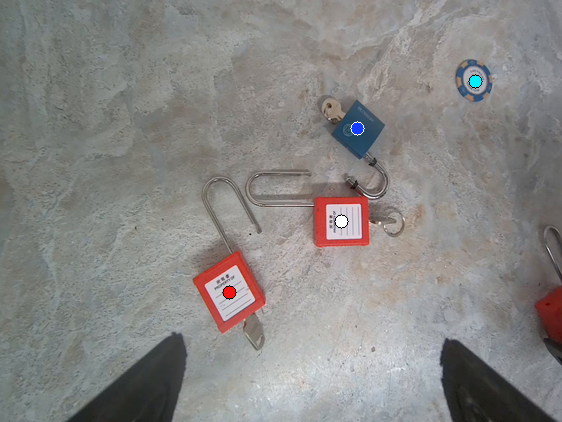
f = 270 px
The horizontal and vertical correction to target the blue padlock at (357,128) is 42 millimeters to the right and 28 millimeters up.
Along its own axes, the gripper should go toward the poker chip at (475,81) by 169 millimeters to the right and 58 millimeters up.
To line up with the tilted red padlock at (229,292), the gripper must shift left.
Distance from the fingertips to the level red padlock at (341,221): 136 millimeters.
